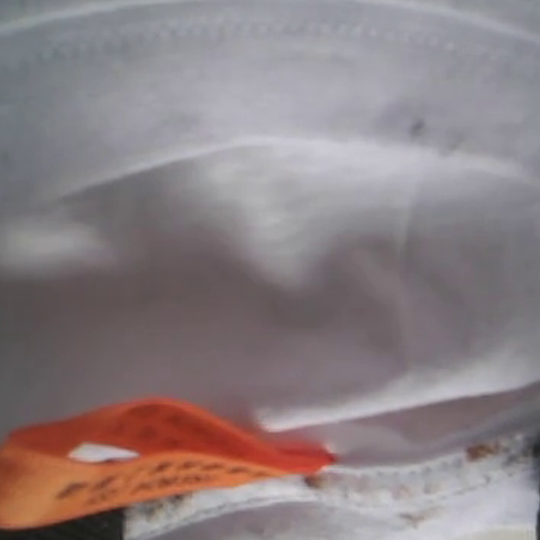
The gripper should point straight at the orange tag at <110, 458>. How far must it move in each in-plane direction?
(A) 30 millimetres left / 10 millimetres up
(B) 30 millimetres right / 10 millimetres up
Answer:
A
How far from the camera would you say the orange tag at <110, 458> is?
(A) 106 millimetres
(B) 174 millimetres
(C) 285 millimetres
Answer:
A
